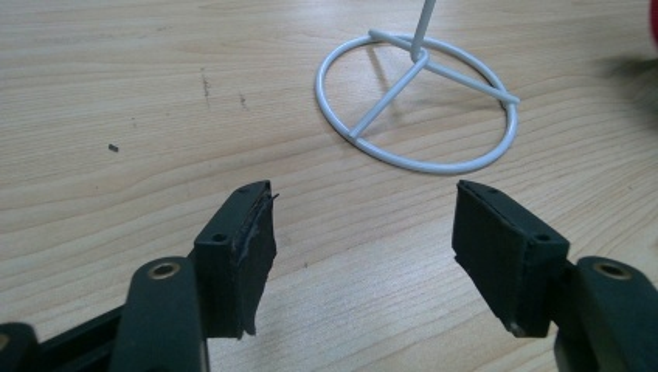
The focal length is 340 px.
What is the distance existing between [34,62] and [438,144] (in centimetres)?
26.1

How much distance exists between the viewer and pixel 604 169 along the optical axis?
8.21 inches

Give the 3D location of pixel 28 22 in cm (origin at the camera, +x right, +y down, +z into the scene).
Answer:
(-21.2, -11.6, 23.7)

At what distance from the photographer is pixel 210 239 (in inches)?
2.78

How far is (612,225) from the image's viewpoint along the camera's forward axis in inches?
7.23

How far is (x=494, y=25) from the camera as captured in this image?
30.0 cm

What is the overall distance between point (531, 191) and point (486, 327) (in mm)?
89

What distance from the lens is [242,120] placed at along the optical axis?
203 millimetres

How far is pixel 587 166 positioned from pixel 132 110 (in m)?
0.280

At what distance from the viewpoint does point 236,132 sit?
0.644 feet

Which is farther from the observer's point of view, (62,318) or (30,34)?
(30,34)

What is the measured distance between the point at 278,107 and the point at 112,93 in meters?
0.102

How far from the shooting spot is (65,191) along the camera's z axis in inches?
6.45

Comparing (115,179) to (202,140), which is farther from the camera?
(202,140)

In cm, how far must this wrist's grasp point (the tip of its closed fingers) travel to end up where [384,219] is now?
6.2

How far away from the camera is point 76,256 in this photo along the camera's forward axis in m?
0.146

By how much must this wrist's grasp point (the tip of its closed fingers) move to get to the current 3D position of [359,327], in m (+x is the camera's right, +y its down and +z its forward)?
(0.003, 0.052, 0.027)

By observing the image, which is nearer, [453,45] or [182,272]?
[182,272]

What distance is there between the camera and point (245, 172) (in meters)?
0.180

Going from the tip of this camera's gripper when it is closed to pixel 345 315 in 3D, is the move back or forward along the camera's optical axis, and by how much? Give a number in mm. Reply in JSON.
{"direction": "forward", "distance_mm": 29}

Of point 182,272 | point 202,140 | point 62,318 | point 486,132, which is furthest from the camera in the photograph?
point 486,132

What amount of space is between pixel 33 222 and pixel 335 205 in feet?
0.462

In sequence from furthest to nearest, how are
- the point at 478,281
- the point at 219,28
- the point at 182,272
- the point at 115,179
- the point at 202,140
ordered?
the point at 219,28 > the point at 202,140 > the point at 115,179 > the point at 478,281 > the point at 182,272

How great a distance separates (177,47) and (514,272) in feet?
0.820

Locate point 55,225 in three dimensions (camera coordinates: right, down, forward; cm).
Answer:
(-12.6, 1.8, 15.3)

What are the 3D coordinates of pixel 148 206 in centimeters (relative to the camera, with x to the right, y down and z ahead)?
(-8.8, 1.0, 16.3)

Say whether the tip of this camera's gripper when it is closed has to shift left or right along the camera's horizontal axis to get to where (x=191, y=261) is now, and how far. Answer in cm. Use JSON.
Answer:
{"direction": "left", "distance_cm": 3.9}
